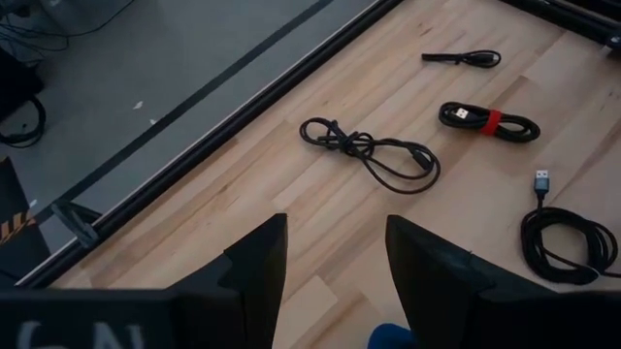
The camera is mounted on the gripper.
Which one is farther, camera-wise: pixel 417,278 or pixel 141,201?
A: pixel 141,201
B: pixel 417,278
-> A
Okay, pixel 81,43 versus pixel 361,178: which one's closer to the camera?
A: pixel 81,43
B: pixel 361,178
-> B
How much distance separates the camera from pixel 181,77?
A: 69.0 inches
B: 39.9 inches
C: 119.4 inches
D: 206.5 inches
-> A
